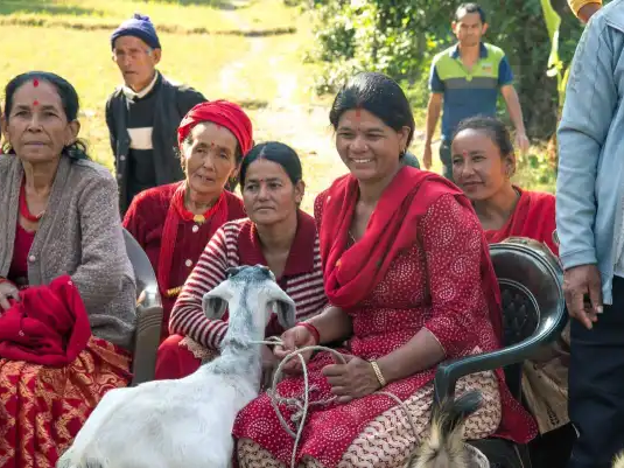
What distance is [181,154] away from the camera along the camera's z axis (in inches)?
187

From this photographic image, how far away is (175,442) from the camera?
3007 mm

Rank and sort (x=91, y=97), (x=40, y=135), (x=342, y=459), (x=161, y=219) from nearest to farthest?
1. (x=342, y=459)
2. (x=40, y=135)
3. (x=161, y=219)
4. (x=91, y=97)

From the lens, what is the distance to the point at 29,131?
12.8 feet

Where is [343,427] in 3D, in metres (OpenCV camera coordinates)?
(0.10, 0.60, 3.08)

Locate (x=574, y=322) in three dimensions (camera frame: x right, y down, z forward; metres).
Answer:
(0.84, 0.28, 3.19)

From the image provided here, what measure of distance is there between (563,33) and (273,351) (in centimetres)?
887

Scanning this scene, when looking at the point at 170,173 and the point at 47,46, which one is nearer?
the point at 170,173

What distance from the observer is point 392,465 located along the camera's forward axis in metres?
3.09

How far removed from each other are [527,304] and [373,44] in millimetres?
12118

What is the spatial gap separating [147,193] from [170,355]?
111 centimetres

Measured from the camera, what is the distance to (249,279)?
3.51 m

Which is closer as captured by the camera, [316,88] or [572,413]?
[572,413]

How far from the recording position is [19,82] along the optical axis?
13.0 ft

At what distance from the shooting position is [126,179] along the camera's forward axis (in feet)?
21.0

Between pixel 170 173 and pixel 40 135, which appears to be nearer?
pixel 40 135

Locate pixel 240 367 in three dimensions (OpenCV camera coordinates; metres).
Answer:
(-0.24, 0.45, 3.41)

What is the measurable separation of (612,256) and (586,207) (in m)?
0.17

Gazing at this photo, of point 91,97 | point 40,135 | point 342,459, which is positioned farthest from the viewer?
point 91,97

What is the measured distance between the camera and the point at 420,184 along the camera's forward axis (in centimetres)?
344

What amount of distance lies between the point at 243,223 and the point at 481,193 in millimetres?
1234

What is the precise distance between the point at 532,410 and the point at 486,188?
4.04ft

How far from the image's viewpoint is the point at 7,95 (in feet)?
13.1
